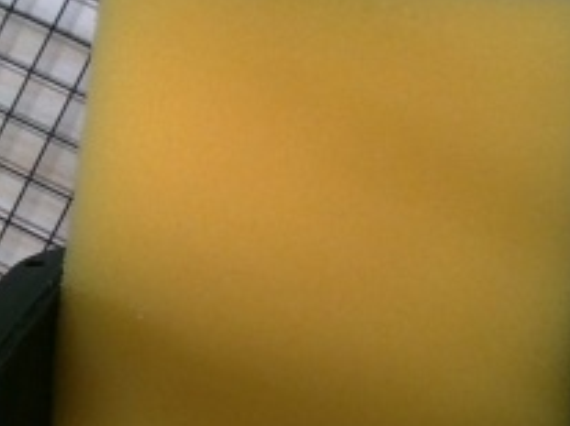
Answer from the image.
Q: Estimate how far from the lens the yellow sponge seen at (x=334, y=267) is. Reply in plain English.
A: Measured from the camera, the yellow sponge seen at (x=334, y=267) is 7.7 cm away.
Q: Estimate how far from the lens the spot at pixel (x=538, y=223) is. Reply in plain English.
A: Measured from the camera, the spot at pixel (x=538, y=223) is 7.8 cm away.
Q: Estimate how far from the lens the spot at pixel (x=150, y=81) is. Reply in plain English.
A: Measured from the camera, the spot at pixel (x=150, y=81) is 7.8 cm away.
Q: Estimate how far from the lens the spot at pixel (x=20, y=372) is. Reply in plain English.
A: Measured from the camera, the spot at pixel (x=20, y=372) is 6.7 cm away.
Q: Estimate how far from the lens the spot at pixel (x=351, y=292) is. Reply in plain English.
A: Measured from the camera, the spot at pixel (x=351, y=292) is 7.7 cm away.
